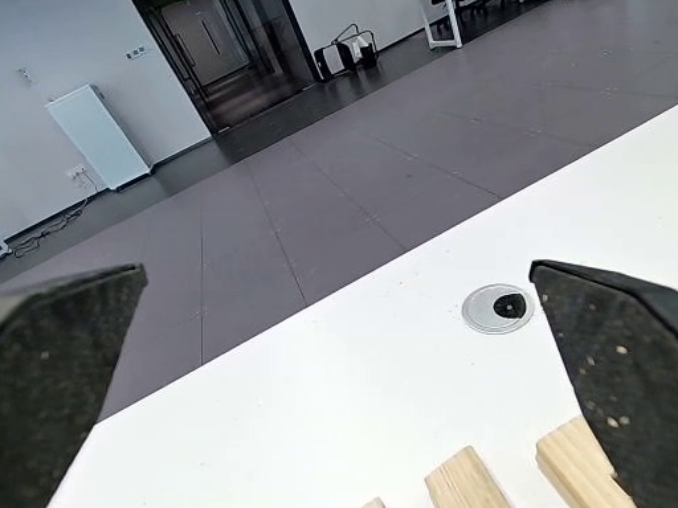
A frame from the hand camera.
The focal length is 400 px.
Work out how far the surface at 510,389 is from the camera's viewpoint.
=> Approx. 292 mm.
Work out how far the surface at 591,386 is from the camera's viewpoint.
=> Approx. 72 mm.
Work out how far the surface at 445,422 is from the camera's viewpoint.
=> Approx. 293 mm.
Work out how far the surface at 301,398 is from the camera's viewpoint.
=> Approx. 375 mm.
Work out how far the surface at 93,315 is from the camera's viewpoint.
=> Approx. 81 mm.
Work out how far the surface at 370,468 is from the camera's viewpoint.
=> Approx. 289 mm.
